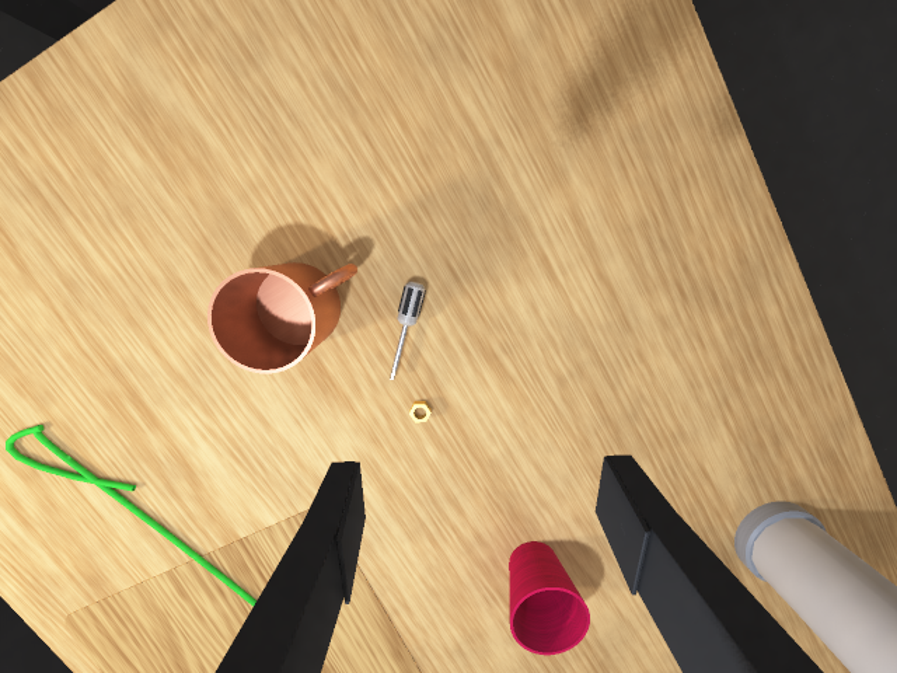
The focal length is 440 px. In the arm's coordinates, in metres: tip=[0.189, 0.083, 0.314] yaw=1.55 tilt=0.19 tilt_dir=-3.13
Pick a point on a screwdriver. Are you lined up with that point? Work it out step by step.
Screwdriver: at (408, 314)
Spot straight below the gripper: (451, 309)
Error right in the picture ~ -0.040 m
Error up in the picture ~ -0.002 m
Picture right, in the arm's axes = (cos(yaw), sin(yaw)) = (cos(1.55), sin(1.55)) = (0.021, 1.000)
Picture up, in the arm's axes = (-sin(yaw), cos(yaw)) = (-1.000, 0.021)
Move = error right * picture right + error up * picture up = -0.040 * (0.021, 1.000) + (-0.002) * (-1.000, 0.021) = (0.001, -0.040) m
Goal = tip + move = (0.189, 0.083) + (0.001, -0.040) = (0.190, 0.043) m
Distance to move = sqrt(0.001**2 + (-0.040)**2) = 0.040 m
Lined up (within 0.02 m)? 0.040 >= 0.02, so no
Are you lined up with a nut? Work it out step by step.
Nut: at (419, 417)
Spot straight below the gripper: (451, 309)
Error right in the picture ~ -0.034 m
Error up in the picture ~ -0.112 m
Picture right, in the arm's axes = (cos(yaw), sin(yaw)) = (cos(1.55), sin(1.55)) = (0.021, 1.000)
Picture up, in the arm's axes = (-sin(yaw), cos(yaw)) = (-1.000, 0.021)
Move = error right * picture right + error up * picture up = -0.034 * (0.021, 1.000) + (-0.112) * (-1.000, 0.021) = (0.111, -0.036) m
Goal = tip + move = (0.189, 0.083) + (0.111, -0.036) = (0.300, 0.047) m
Distance to move = sqrt(0.111**2 + (-0.036)**2) = 0.117 m
Lined up (within 0.02 m)? 0.117 >= 0.02, so no
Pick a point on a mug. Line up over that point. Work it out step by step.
Mug: at (275, 314)
Spot straight below the gripper: (451, 309)
Error right in the picture ~ -0.171 m
Error up in the picture ~ -0.003 m
Picture right, in the arm's axes = (cos(yaw), sin(yaw)) = (cos(1.55), sin(1.55)) = (0.021, 1.000)
Picture up, in the arm's axes = (-sin(yaw), cos(yaw)) = (-1.000, 0.021)
Move = error right * picture right + error up * picture up = -0.171 * (0.021, 1.000) + (-0.003) * (-1.000, 0.021) = (-0.001, -0.171) m
Goal = tip + move = (0.189, 0.083) + (-0.001, -0.171) = (0.188, -0.088) m
Distance to move = sqrt((-0.001)**2 + (-0.171)**2) = 0.171 m
Already lined up (within 0.02 m)? 0.171 >= 0.02, so no
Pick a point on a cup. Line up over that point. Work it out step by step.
Cup: at (544, 610)
Spot straight below the gripper: (451, 309)
Error right in the picture ~ 0.095 m
Error up in the picture ~ -0.317 m
Picture right, in the arm's axes = (cos(yaw), sin(yaw)) = (cos(1.55), sin(1.55)) = (0.021, 1.000)
Picture up, in the arm's axes = (-sin(yaw), cos(yaw)) = (-1.000, 0.021)
Move = error right * picture right + error up * picture up = 0.095 * (0.021, 1.000) + (-0.317) * (-1.000, 0.021) = (0.319, 0.088) m
Goal = tip + move = (0.189, 0.083) + (0.319, 0.088) = (0.508, 0.171) m
Distance to move = sqrt(0.319**2 + 0.088**2) = 0.331 m
Already lined up (within 0.02 m)? 0.331 >= 0.02, so no
